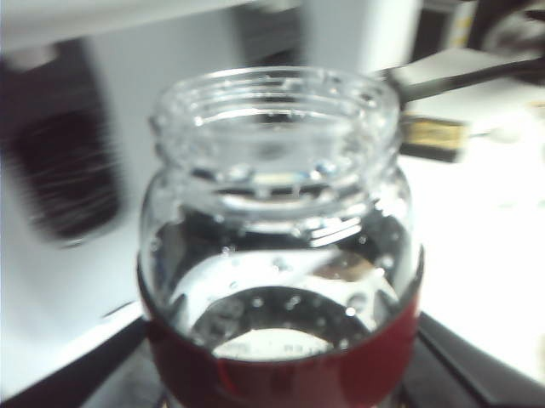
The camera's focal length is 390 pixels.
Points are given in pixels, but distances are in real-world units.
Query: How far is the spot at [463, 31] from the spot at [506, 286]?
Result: approx 53.5 inches
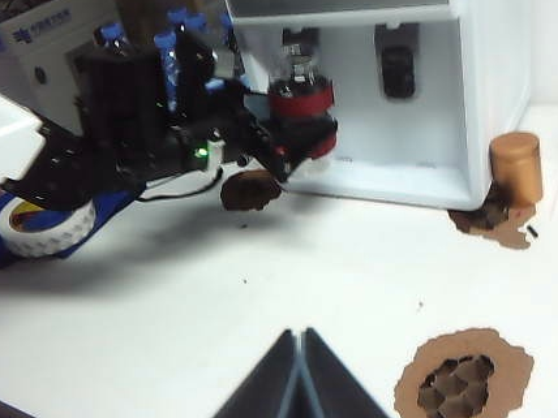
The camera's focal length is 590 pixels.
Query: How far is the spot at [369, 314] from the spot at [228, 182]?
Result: approx 12.2 inches
